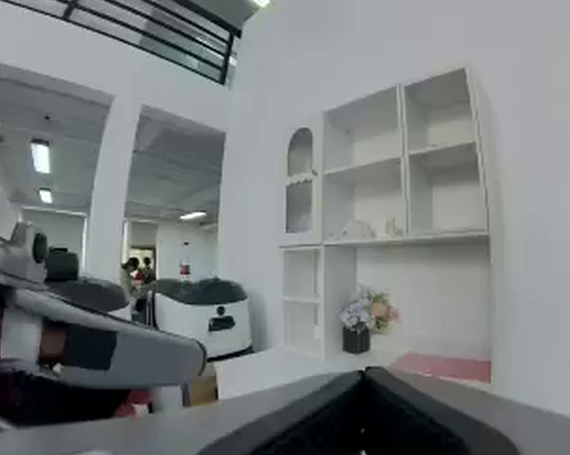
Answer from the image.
What depth would a depth sensor at the camera report for point (168, 254)? (in m) 5.93m
Depth ordering question: point (179, 228) in front of point (510, 153) relative to the camera? Return a boolean. false
What depth would a depth sensor at the camera report for point (151, 235)? (in m) 6.04m
which is nearer, point (557, 164) or point (375, 104) point (557, 164)
How far from the camera would you say point (162, 326) is? (in m) 1.49m
Calculate the distance from point (375, 104) to point (510, 153). (in m) 0.60m
